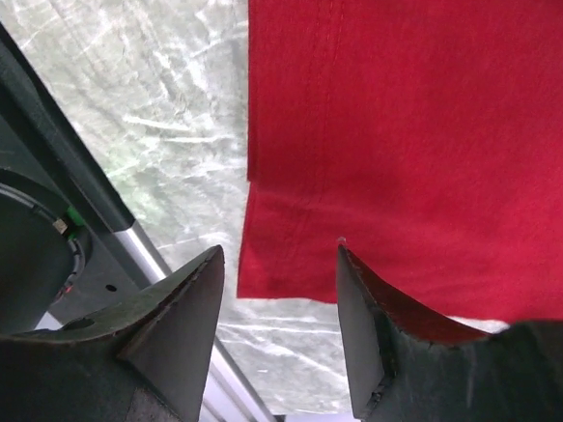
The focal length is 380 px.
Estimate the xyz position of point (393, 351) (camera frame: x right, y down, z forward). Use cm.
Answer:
(1.9, 2.4, 6.3)

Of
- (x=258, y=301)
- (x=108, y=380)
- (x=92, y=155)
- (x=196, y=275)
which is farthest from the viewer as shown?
(x=258, y=301)

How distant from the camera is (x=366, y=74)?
12.6 centimetres

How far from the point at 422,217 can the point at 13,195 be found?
169 millimetres

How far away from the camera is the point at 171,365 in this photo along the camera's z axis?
0.289 ft

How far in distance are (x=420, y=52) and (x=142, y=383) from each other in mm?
119

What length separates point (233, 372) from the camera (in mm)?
282

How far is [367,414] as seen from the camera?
0.281 feet

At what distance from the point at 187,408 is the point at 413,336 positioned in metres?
0.07

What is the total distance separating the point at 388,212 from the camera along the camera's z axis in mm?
163

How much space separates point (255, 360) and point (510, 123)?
219mm

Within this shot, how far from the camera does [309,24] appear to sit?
0.383 ft

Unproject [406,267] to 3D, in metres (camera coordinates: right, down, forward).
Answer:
(0.062, 0.028, 0.187)

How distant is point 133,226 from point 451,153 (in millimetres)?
148

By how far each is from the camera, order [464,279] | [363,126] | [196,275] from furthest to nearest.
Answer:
[464,279], [363,126], [196,275]

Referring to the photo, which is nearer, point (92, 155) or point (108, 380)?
point (108, 380)

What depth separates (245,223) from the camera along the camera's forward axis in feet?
0.57

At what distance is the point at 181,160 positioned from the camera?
0.16 meters

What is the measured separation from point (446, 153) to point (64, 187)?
159 mm

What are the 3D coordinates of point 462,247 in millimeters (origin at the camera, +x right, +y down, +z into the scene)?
(84, 17, 174)

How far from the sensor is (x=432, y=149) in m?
0.14

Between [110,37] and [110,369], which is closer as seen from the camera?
[110,369]

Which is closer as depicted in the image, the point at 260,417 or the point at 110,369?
the point at 110,369
